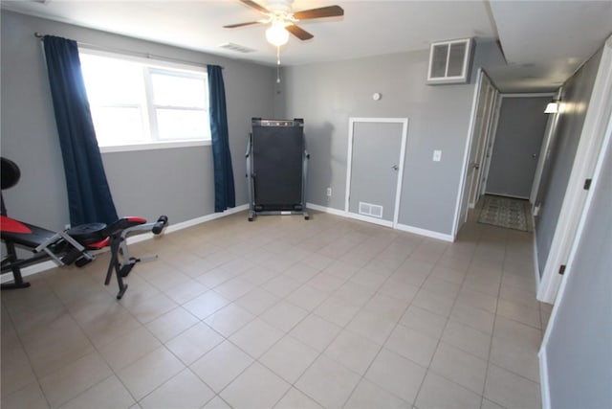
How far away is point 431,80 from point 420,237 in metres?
2.03

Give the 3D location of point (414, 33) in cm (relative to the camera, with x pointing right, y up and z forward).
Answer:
(111, 175, 289)

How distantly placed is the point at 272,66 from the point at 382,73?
2042mm

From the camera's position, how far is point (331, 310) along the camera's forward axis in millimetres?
2389

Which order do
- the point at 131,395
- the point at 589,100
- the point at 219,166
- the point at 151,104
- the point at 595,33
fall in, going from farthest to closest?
the point at 219,166 → the point at 151,104 → the point at 589,100 → the point at 595,33 → the point at 131,395

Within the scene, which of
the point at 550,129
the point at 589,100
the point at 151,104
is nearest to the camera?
the point at 589,100

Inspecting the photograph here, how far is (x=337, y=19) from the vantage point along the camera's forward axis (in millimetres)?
2502

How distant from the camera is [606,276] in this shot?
1.21 m

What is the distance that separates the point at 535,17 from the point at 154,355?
3.31 metres

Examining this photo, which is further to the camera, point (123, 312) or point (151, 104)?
point (151, 104)

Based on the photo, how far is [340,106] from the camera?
4453 millimetres

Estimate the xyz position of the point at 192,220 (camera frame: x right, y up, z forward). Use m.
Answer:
(-1.73, -0.25, 4.30)

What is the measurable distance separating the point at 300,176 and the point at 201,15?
2.62m

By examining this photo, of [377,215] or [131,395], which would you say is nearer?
[131,395]

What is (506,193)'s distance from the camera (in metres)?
6.39

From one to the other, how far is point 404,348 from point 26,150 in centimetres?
376

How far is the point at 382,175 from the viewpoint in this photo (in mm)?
4277

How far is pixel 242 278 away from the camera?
2867 millimetres

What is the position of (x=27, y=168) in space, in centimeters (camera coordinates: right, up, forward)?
(-268, 35, 271)

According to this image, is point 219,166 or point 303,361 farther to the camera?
point 219,166

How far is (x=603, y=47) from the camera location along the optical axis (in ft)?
7.31

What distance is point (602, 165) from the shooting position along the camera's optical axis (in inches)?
67.7

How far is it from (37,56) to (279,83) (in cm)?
327
